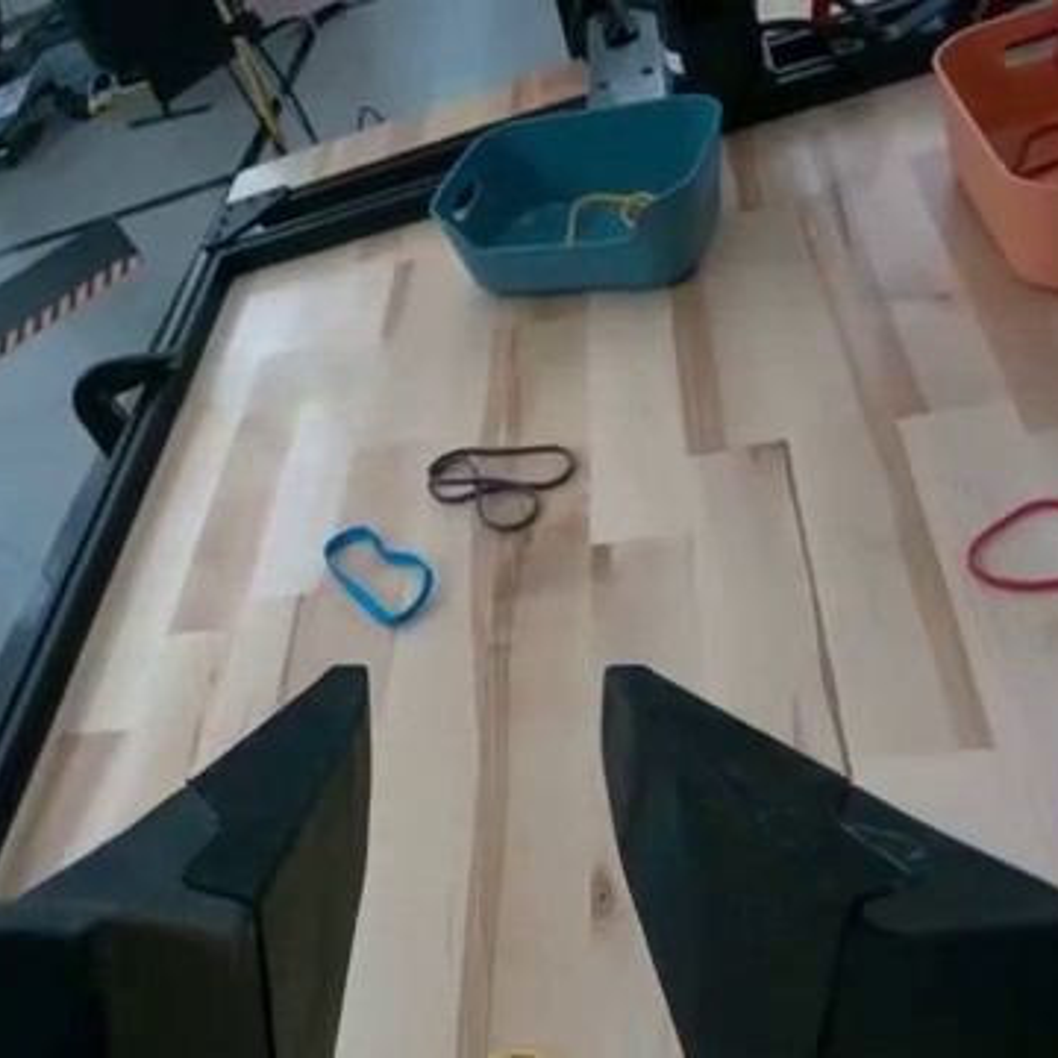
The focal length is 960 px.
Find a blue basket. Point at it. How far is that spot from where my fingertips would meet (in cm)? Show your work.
Where the fingertips would meet: at (490, 704), depth ≈ 11.0 cm
Blue basket: at (639, 148), depth ≈ 56.2 cm
Forward = object depth - fingertip depth = 56.2 - 11.0 = 45.2 cm
Right of the fingertips ≈ 13.0 cm
Down from the fingertips ≈ -25.0 cm
Total distance = √(forward² + right² + down²) = √(45.2² + 13.0² + (-25.0)²) = 53.3 cm
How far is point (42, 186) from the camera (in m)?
3.722
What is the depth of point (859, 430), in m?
0.403
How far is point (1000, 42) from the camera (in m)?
0.463
